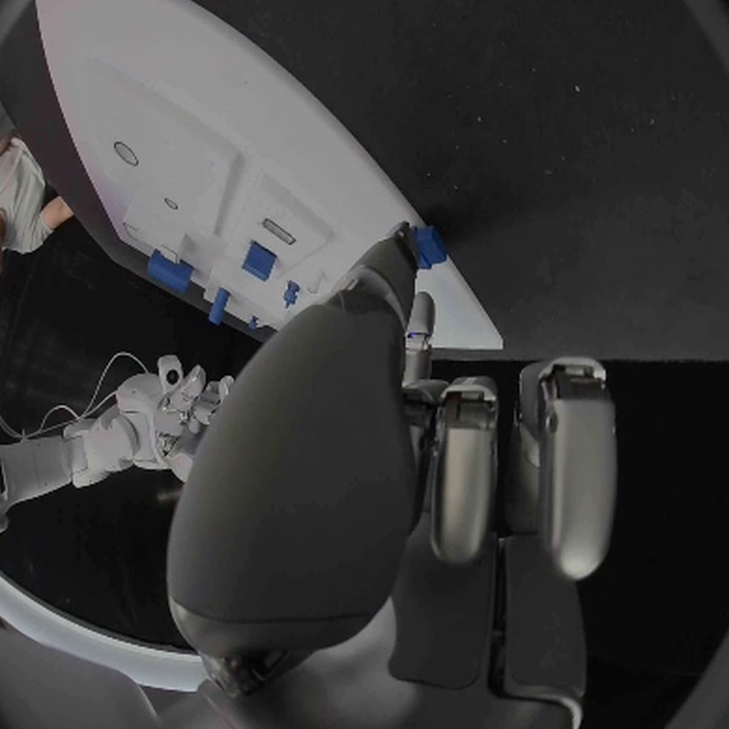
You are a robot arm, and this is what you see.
(1) The surface at (x=234, y=150) is it farther from camera than the surface at (x=223, y=101)? Reply YES or NO.
Solution: YES
(2) The surface at (x=436, y=232) is it farther from camera than the surface at (x=260, y=83)? Reply YES or NO.
Solution: YES
(3) What's the spatial distance between the surface at (x=223, y=101) and the surface at (x=436, y=232) (cm)? Round it.
Solution: Approximately 12 cm.
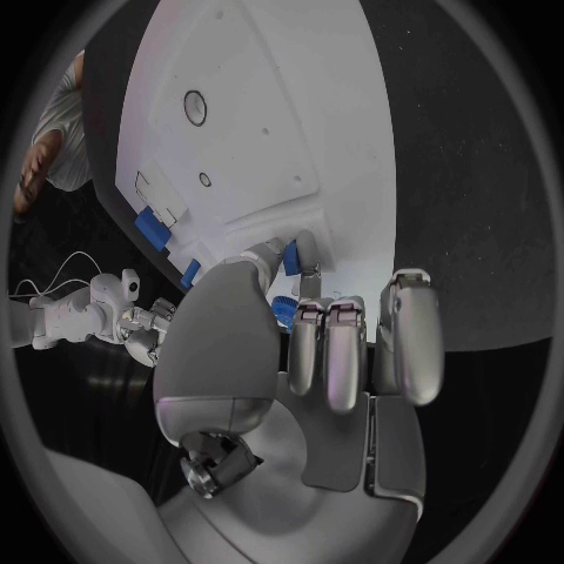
(4) The surface at (x=349, y=126) is it farther from camera than the surface at (x=222, y=227)? Reply YES or NO.
Solution: NO
(5) The surface at (x=281, y=241) is it farther from camera than the surface at (x=358, y=220)? Reply YES or NO.
Solution: YES
(6) What's the spatial distance between the surface at (x=281, y=241) and the surface at (x=364, y=182) (cm)? Round it.
Solution: Approximately 8 cm.
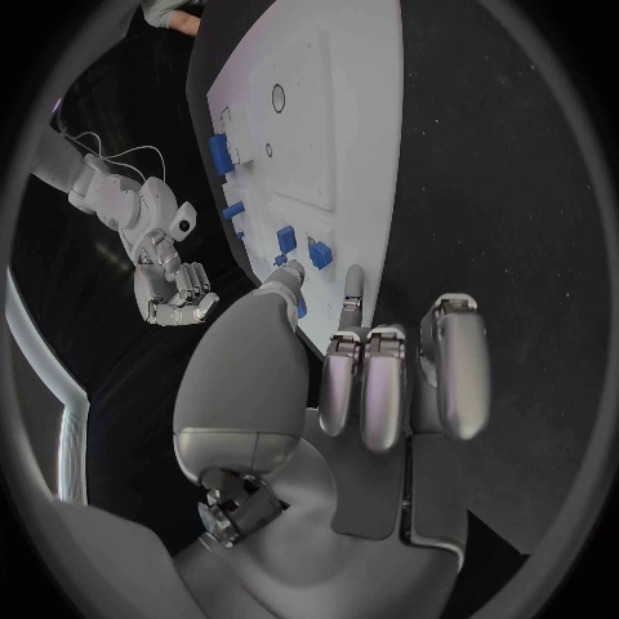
(7) The surface at (x=332, y=150) is it farther from camera than the surface at (x=181, y=196)? Reply YES or NO.
Solution: NO
(8) The surface at (x=390, y=128) is it farther from camera than the surface at (x=323, y=328)? Reply YES or NO.
Solution: NO
(9) What's the spatial distance between the surface at (x=332, y=150) and the surface at (x=390, y=128) (cm)? Round it.
Solution: Approximately 5 cm.
